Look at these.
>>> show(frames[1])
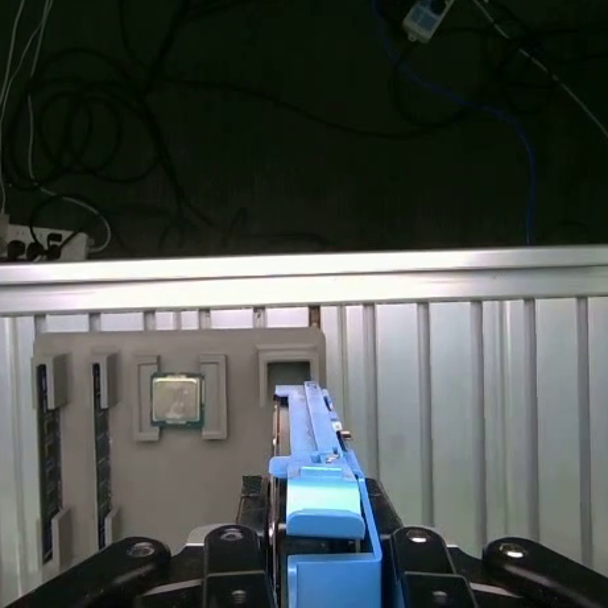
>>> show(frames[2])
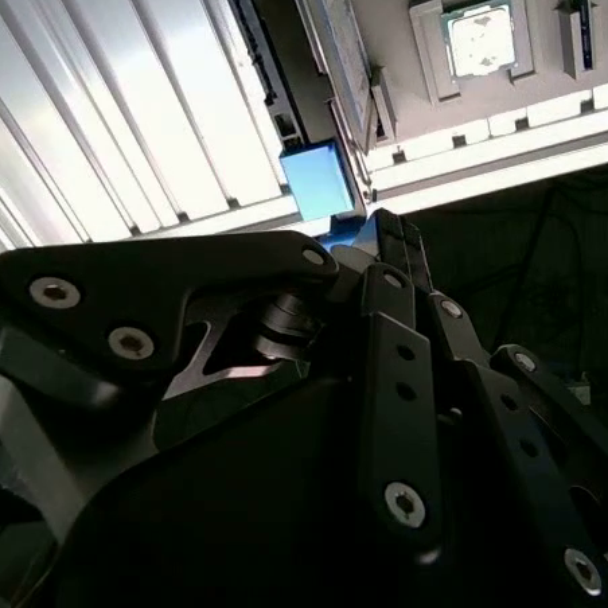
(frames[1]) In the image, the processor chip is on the left.
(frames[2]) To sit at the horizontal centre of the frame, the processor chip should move left.
